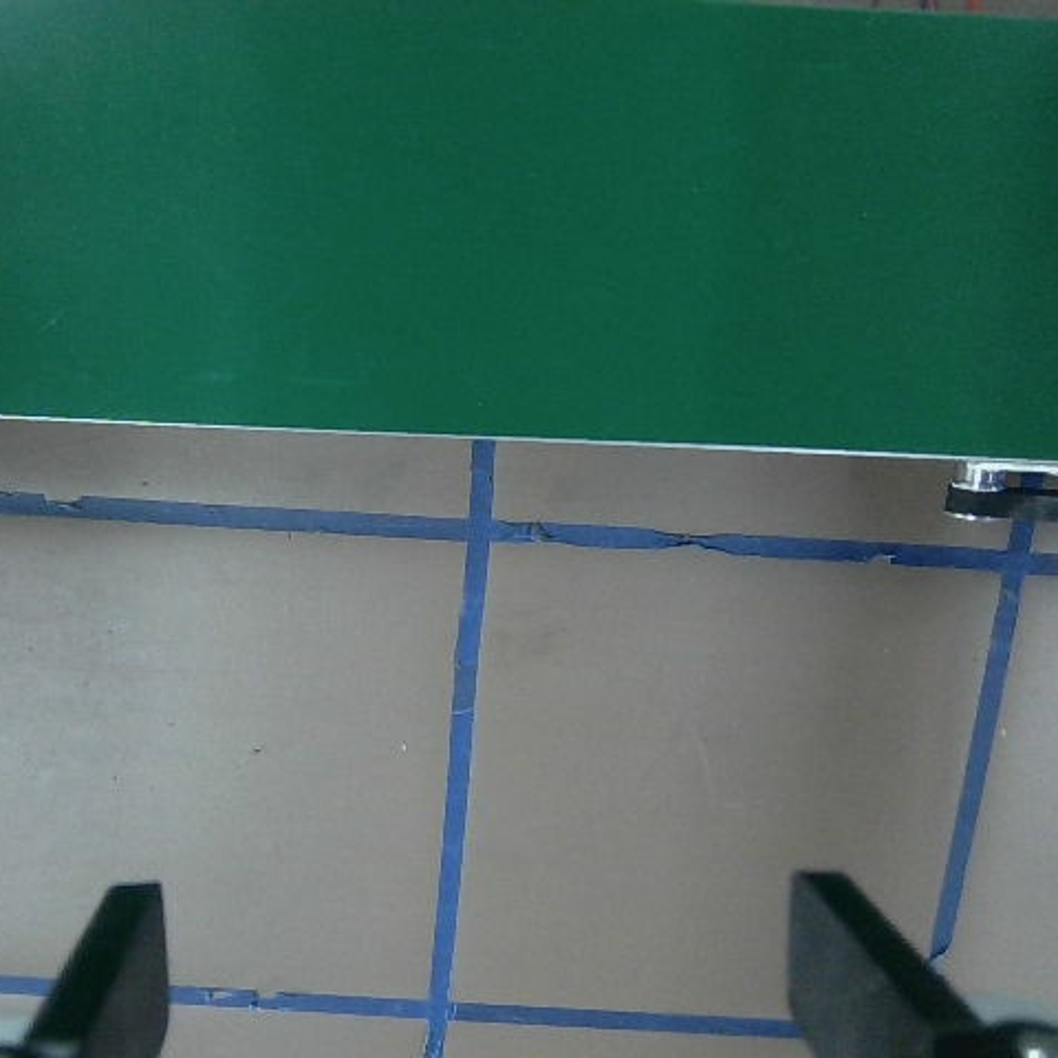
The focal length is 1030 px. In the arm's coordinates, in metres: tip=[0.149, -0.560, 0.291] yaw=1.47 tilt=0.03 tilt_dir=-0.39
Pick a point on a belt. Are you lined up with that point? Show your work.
Belt: pixel (391, 199)
Spot straight below the gripper: (429, 566)
Gap right in the image ~ -0.012 m
Gap up in the image ~ 0.142 m
Image right, in the arm's axes = (cos(yaw), sin(yaw)) = (cos(1.47), sin(1.47)) = (0.101, 0.995)
Image up, in the arm's axes = (-sin(yaw), cos(yaw)) = (-0.995, 0.101)
Move = gap right * image right + gap up * image up = -0.012 * (0.101, 0.995) + 0.142 * (-0.995, 0.101) = (-0.143, 0.002) m
Target = tip + move = (0.149, -0.560) + (-0.143, 0.002) = (0.006, -0.558) m
Length of the move = sqrt((-0.143)**2 + 0.002**2) = 0.143 m
Lined up (within 0.02 m)? 0.143 >= 0.02, so no
